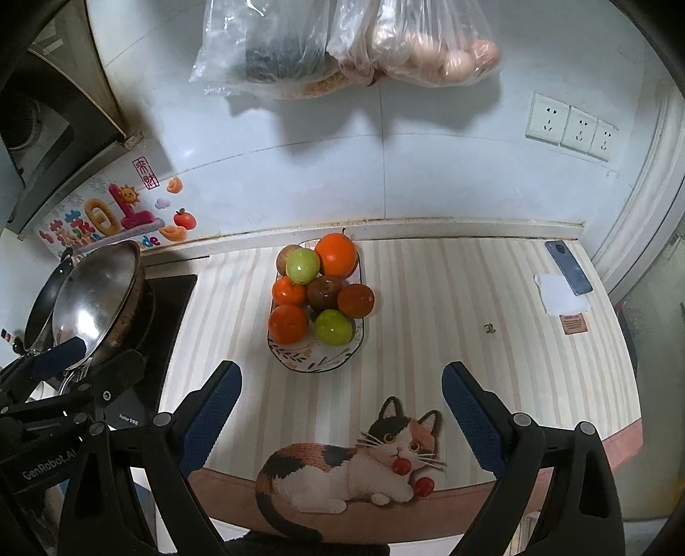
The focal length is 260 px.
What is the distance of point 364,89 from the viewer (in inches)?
12.31

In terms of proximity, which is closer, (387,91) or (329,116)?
(387,91)

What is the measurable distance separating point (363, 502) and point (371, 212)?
51.9 centimetres

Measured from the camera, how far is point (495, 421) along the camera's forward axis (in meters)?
0.066

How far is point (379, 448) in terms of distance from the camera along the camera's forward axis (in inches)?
13.16

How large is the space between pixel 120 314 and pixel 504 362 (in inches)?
26.47

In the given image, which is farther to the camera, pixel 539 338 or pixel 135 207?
pixel 135 207

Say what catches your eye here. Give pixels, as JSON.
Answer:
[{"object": "phone", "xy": [568, 268]}]

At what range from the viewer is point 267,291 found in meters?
0.522

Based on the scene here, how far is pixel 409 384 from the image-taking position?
38.4 centimetres

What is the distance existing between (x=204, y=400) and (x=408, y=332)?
0.393 meters

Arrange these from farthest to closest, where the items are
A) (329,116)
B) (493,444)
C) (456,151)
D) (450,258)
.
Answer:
1. (450,258)
2. (456,151)
3. (329,116)
4. (493,444)

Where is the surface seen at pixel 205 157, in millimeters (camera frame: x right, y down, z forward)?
(-251, -250, 406)

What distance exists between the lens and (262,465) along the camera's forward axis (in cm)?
33.3

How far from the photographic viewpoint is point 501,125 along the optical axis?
0.325 meters

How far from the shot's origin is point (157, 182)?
1.435ft

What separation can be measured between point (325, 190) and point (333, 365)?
0.318 meters

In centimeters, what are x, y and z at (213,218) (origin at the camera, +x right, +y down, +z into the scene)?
(-28.4, -16.2, 53.6)
